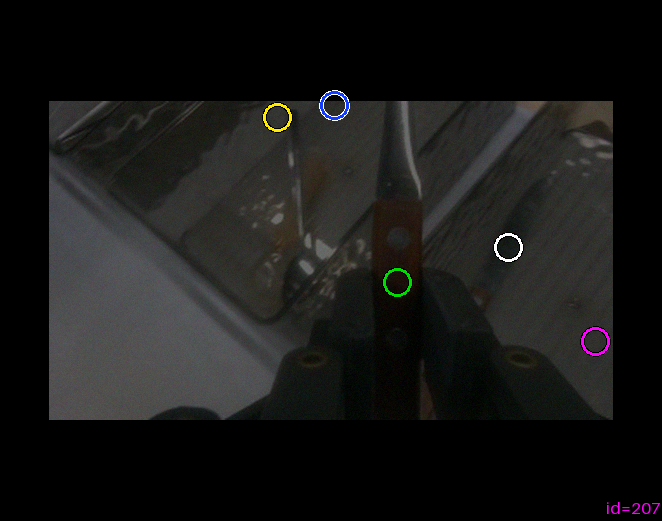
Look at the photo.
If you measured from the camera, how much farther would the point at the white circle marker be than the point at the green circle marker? 16.0 cm.
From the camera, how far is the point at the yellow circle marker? 31.9 cm.
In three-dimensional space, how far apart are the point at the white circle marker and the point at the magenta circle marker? 7.8 cm.
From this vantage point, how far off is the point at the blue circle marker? 33.7 cm.
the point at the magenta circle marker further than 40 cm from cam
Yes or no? No.
